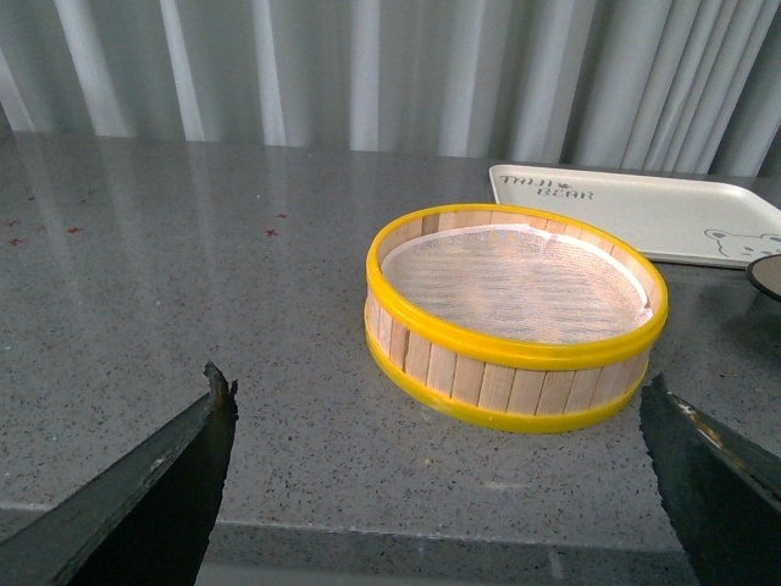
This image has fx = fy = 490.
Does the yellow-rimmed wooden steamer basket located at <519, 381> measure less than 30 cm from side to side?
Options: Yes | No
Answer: Yes
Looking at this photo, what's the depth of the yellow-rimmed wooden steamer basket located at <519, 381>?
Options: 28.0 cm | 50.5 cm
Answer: 28.0 cm
